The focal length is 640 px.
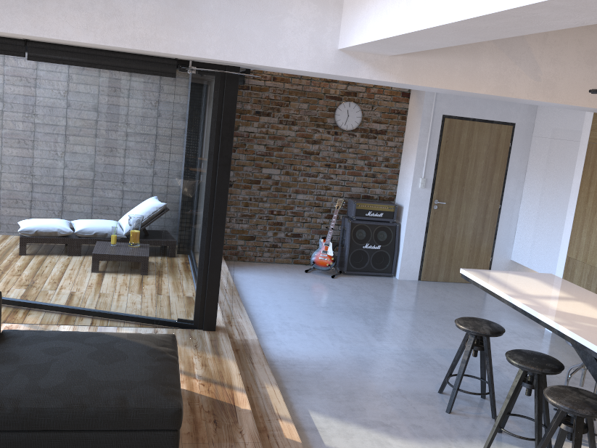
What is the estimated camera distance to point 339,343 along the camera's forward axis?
5706 mm

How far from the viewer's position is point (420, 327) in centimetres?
643

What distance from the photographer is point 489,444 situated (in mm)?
4075

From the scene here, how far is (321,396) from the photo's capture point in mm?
4607

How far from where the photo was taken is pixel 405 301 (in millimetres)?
7281

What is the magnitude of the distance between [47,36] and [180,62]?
3.23ft

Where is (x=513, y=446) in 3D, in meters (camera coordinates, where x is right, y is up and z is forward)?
(1.40, -1.45, 4.19)

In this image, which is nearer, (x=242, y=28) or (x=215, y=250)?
(x=242, y=28)

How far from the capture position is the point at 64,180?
197 inches

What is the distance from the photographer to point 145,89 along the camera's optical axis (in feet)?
15.9

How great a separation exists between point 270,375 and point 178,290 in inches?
41.1

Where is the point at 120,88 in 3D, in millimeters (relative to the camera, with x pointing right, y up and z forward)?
(-1347, 1024, 4855)

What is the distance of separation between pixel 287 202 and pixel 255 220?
0.47 meters

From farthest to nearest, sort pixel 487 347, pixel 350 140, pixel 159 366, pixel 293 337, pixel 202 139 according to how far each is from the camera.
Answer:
pixel 350 140 > pixel 293 337 > pixel 202 139 > pixel 487 347 > pixel 159 366

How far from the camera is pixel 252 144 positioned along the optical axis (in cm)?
797

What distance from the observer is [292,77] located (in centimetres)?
792

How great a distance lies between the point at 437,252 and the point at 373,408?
4082 millimetres

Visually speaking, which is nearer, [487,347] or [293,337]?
[487,347]

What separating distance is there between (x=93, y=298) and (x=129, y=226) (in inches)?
26.4

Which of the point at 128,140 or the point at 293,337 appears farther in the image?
the point at 293,337

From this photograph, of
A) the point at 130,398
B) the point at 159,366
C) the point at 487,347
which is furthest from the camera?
the point at 487,347

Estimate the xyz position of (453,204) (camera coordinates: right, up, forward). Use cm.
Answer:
(198, 25, 820)

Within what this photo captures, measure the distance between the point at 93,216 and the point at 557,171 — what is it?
545 cm
